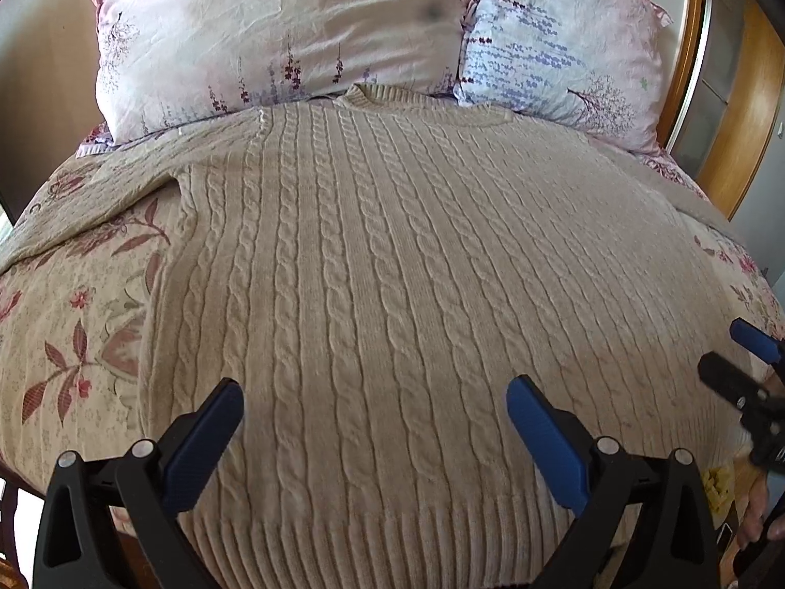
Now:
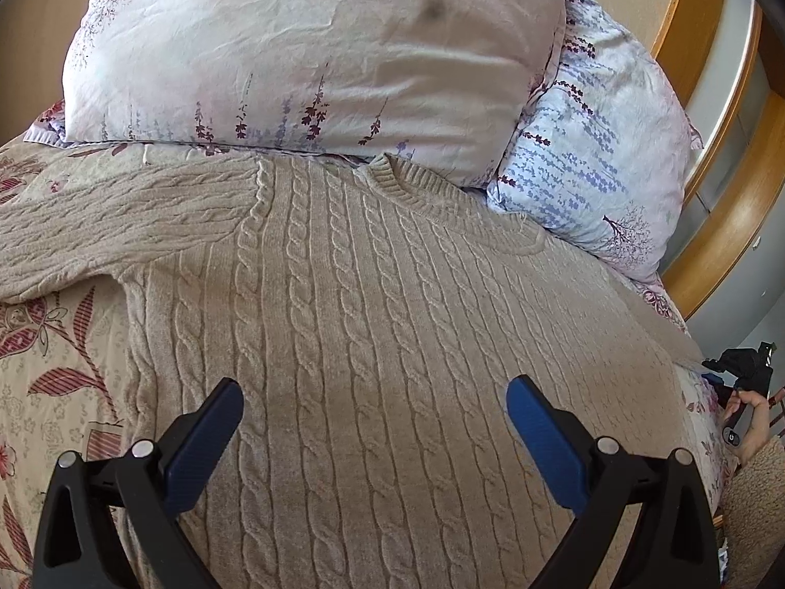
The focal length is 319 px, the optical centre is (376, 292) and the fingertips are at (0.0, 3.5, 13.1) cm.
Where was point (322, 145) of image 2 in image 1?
[307, 91]
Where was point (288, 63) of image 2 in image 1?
[262, 42]
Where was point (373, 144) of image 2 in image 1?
[344, 79]
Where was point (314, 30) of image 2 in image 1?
[271, 17]
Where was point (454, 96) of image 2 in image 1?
[392, 27]
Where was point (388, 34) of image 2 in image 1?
[322, 2]
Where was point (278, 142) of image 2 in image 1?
[274, 97]
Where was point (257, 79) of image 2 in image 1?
[245, 59]
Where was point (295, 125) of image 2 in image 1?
[281, 82]
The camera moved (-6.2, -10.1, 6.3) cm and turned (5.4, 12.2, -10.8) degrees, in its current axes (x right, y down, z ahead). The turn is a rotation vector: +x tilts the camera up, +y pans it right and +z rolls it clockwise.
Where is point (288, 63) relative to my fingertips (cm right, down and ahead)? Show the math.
Same point in image 1: (262, 42)
Lens distortion: too large to triangulate
Depth by eye ≈ 19.5 cm
Right of the camera ≈ -6.8 cm
Down from the camera ≈ -17.9 cm
Offset = (right, down, depth) - fingertips = (-6.8, -17.9, 19.5) - (0.0, 3.5, 13.1) = (-6.8, -21.4, 6.4) cm
If I closed now, would that point be between the fingertips? no
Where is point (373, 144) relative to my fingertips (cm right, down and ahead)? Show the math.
Same point in image 1: (344, 79)
Lens distortion: large, but it mostly cancels out here
Corrected for the turn = (344, 79) rotated by (-5.4, -12.2, 10.8) degrees = (315, 106)
Shift in x = 315 - 373 = -58 px
Pixels from centre = 315 - 376 = -61 px
Depth = (focal length * move right - pixels from centre * move ahead) / shift = (319 * (-6.2) - (-61) * 6.3) / (-58) = (-1977.8 - (-384.3)) / (-58) = -1593.5 / (-58) = 27.5 cm
Right of the camera ≈ -0.2 cm
Down from the camera ≈ -13.8 cm
Offset = (right, down, depth) - fingertips = (-0.2, -13.8, 27.5) - (0.0, 3.5, 13.1) = (-0.2, -17.3, 14.4) cm
If I closed now, would that point be between the fingertips? no
